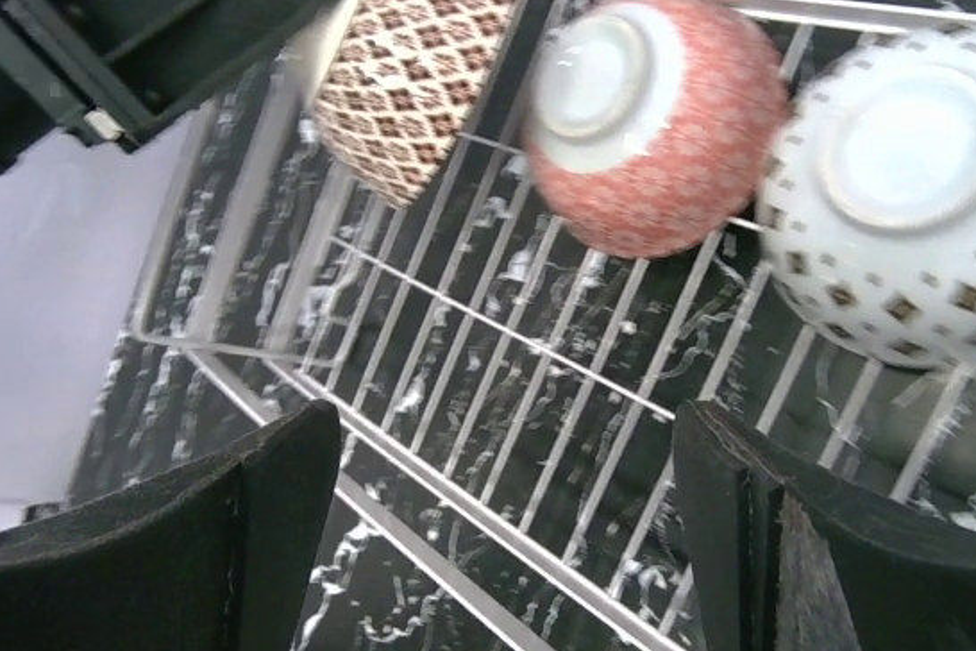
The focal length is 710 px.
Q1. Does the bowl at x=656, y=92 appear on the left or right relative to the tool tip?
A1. Right

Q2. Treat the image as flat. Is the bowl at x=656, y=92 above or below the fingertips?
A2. Above

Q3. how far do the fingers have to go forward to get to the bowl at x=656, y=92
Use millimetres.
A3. 143 mm

